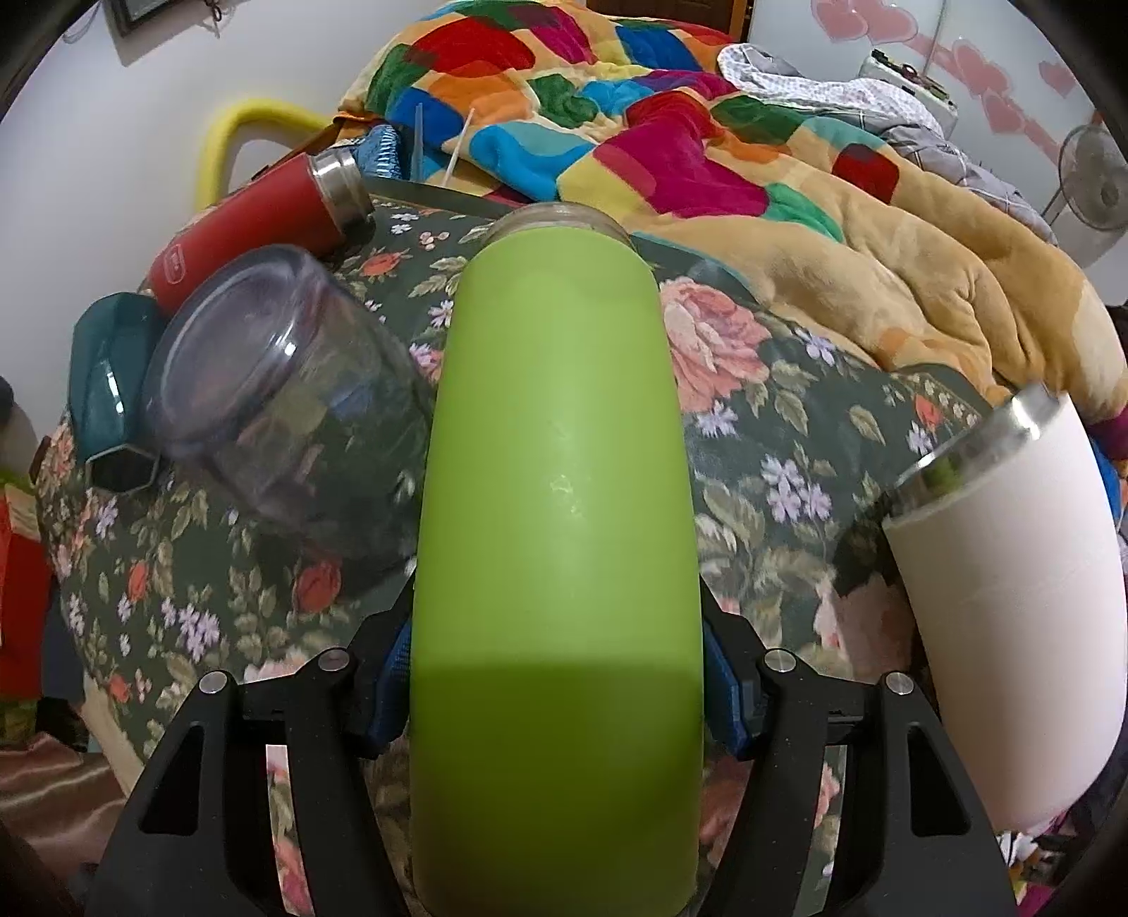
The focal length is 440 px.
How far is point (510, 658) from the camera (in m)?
0.067
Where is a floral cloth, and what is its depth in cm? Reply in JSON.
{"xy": [217, 578], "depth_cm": 13.6}
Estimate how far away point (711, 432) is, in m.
0.142
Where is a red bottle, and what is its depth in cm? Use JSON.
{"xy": [307, 202], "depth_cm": 15.5}
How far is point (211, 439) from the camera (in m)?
0.065
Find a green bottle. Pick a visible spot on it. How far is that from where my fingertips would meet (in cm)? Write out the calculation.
Where the fingertips would meet: pixel (554, 587), depth ≈ 12.9 cm
Green bottle: pixel (558, 689), depth ≈ 6.5 cm
Ahead = object depth - fingertip depth = 6.5 - 12.9 = -6.4 cm
Right of the fingertips ≈ 0.0 cm
Down from the fingertips ≈ 0.0 cm
Total distance = √(ahead² + right² + down²) = √((-6.4)² + 0.0² + 0.0²) = 6.4 cm
